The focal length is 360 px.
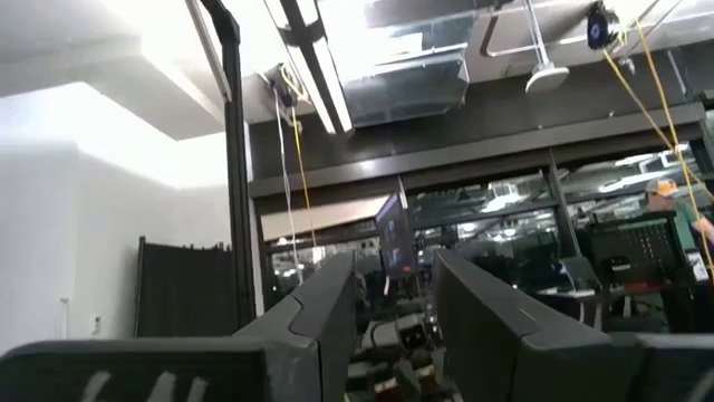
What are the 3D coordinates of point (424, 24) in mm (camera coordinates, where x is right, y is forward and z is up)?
(425, 2546, 1257)

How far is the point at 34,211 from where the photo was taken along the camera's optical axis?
2619 mm

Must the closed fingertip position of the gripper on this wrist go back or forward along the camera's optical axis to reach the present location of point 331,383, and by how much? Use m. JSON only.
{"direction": "back", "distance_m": 0.040}

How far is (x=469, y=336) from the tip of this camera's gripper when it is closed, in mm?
35

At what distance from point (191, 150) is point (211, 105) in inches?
28.71

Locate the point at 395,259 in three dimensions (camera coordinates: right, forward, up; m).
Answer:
(0.129, 1.505, -0.241)

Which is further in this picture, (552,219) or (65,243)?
(552,219)

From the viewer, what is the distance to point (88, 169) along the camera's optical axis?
298.3cm

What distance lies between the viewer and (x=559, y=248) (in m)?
3.95

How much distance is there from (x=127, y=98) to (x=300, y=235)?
87.49 inches

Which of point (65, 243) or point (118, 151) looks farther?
point (118, 151)

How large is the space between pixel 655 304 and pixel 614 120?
6.431 ft

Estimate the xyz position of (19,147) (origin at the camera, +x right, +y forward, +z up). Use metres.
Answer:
(-2.572, 2.665, 0.400)

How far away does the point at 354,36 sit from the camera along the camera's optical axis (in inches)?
101.33

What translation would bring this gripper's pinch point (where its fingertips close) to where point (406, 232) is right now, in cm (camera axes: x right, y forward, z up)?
(14.9, 125.9, -9.9)

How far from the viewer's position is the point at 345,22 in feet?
7.97

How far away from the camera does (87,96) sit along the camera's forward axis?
3.19 m

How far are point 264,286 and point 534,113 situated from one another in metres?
3.62

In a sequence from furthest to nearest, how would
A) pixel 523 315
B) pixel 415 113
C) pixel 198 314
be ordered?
pixel 415 113
pixel 198 314
pixel 523 315

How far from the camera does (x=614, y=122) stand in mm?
3910

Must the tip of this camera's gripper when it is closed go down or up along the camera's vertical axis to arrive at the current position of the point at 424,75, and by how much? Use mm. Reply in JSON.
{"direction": "up", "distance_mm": 1107}

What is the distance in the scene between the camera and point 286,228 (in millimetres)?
4394

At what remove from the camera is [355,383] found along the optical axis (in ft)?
3.82

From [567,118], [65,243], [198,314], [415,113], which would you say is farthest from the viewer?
[567,118]

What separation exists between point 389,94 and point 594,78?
2.49 meters

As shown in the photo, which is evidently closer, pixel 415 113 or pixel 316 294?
pixel 316 294

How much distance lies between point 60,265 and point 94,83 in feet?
4.80
